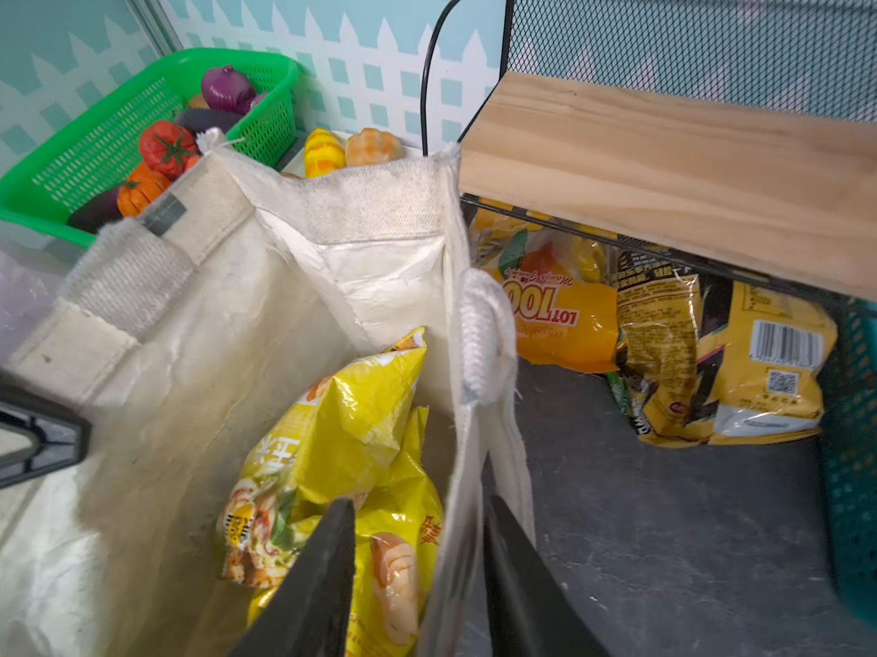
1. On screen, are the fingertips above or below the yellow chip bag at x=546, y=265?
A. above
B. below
B. below
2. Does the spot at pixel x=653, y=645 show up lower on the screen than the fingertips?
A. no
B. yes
B. yes
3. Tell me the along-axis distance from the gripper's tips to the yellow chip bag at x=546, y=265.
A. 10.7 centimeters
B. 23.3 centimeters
B. 23.3 centimeters
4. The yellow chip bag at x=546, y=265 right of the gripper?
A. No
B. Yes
B. Yes
